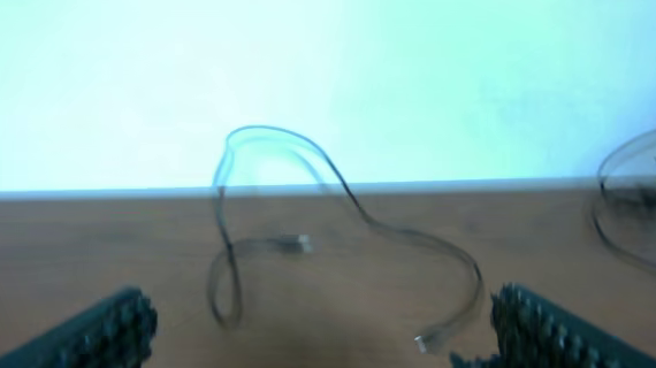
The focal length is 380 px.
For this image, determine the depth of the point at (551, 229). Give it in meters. About 0.562 meters.
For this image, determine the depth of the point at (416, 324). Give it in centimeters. About 41.9 centimeters.
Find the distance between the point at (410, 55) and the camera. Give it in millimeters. About 505 millimeters.
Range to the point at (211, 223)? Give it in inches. About 21.6 inches.
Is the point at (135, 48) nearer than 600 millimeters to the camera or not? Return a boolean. True
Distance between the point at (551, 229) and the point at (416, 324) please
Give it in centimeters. About 29.2 centimeters.
